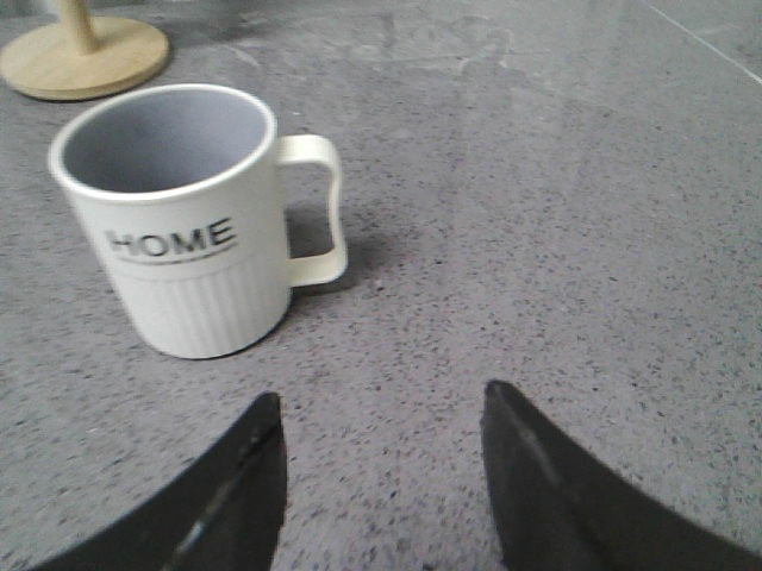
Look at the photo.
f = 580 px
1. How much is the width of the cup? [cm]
Looks like 10 cm.
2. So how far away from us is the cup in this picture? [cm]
It's roughly 26 cm from the lens.
